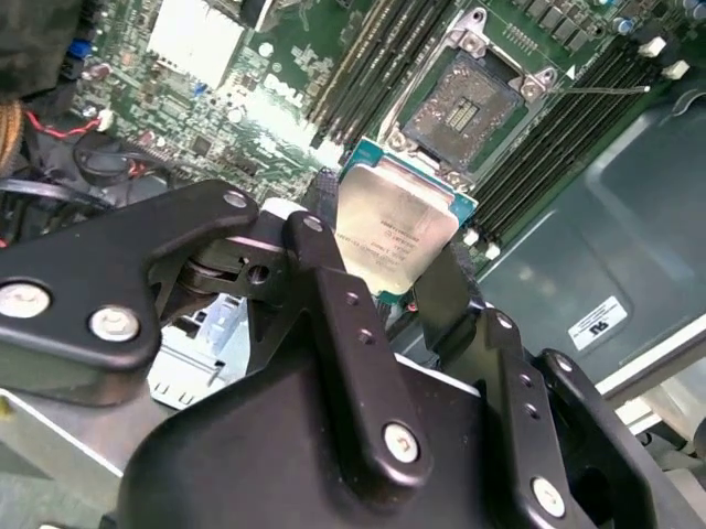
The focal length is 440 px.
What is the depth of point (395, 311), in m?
0.388
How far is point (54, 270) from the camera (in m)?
0.064
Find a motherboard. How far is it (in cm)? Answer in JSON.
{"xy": [220, 99], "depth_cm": 27.9}
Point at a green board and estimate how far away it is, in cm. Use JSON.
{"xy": [194, 104], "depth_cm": 28.1}
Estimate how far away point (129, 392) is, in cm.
6.2
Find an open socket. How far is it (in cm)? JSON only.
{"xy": [471, 97], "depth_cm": 26.6}
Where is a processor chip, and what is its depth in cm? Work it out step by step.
Position in the image: (396, 224)
Endpoints: (336, 192), (437, 255)
Apparent span = sqrt((437 - 336)^2 + (255 - 192)^2) = 119 px
Actual span: about 4.2 cm
Depth = focal length * actual span / apparent span = 440 * 4.2 / 119 = 15.5 cm
